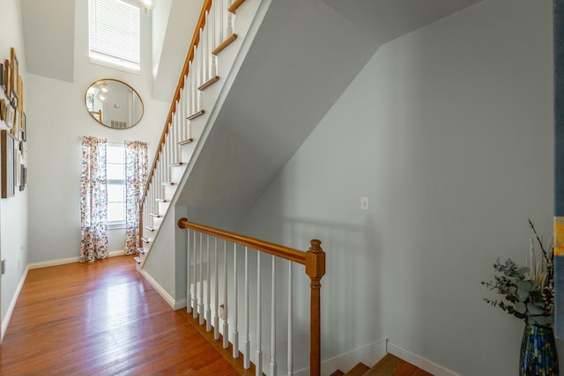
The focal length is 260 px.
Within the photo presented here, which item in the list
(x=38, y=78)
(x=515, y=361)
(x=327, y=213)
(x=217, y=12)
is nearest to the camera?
(x=515, y=361)

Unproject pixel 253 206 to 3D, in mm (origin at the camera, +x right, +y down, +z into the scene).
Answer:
(-353, 228, 3203)

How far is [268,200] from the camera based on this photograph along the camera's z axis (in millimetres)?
2998

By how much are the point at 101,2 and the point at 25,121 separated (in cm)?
240

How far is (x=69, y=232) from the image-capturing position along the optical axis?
3.97 m

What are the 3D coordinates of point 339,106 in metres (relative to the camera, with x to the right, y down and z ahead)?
(0.49, -0.70, 2.21)

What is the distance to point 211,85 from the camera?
1908mm

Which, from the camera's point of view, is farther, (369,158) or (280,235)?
(280,235)

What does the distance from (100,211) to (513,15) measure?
5159mm

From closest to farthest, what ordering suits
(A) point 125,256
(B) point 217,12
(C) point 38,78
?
(B) point 217,12, (C) point 38,78, (A) point 125,256

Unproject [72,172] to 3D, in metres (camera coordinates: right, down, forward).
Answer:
(-3.21, -0.24, 3.98)

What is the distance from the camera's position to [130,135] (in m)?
4.46

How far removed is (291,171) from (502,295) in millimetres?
1852

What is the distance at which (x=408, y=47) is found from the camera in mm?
1813

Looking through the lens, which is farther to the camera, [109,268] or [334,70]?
[109,268]

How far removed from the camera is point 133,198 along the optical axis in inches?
176

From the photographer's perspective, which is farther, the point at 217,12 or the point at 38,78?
the point at 38,78

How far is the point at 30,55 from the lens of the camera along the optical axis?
11.3ft

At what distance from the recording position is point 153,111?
15.5ft

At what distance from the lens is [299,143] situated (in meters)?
2.52

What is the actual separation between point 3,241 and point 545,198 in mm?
3669

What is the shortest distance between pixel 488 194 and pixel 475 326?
0.79 meters

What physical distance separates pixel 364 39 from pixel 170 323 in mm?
2753
